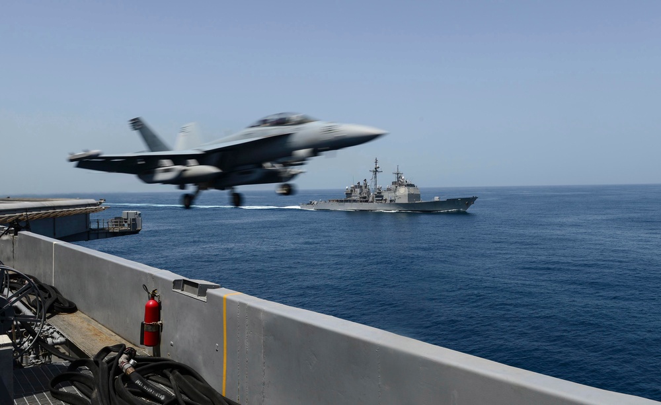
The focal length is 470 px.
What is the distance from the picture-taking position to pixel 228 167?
566 inches

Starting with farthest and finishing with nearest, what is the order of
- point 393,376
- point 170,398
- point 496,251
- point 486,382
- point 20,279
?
1. point 496,251
2. point 20,279
3. point 170,398
4. point 393,376
5. point 486,382

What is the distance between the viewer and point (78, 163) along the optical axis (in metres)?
14.8

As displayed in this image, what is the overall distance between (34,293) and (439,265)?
61870mm

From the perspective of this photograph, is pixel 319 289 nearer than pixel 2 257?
No

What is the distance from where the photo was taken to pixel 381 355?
6238 mm

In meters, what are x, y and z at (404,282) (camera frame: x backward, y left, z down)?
(-57.16, -8.97, 9.64)

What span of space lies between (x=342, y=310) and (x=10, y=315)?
3825 cm

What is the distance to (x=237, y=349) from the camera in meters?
8.56

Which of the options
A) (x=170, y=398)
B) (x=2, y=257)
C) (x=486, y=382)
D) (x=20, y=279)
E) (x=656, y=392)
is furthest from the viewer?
(x=656, y=392)

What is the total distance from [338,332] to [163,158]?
9.72 metres

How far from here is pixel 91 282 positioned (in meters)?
13.7

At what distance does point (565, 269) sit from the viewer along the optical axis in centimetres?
6150

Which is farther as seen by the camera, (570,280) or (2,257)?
(570,280)

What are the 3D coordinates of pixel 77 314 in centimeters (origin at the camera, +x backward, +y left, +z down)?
(-1421, 758, 335)

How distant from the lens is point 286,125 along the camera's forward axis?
13508 millimetres

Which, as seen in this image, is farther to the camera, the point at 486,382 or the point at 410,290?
the point at 410,290

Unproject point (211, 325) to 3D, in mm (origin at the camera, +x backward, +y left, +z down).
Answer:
(-9211, 2305, 2389)

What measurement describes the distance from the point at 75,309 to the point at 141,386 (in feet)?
23.8

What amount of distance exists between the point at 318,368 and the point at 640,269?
66.4m

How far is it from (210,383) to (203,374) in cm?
27

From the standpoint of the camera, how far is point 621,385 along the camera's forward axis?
3070 cm

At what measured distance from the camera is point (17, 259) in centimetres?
1916
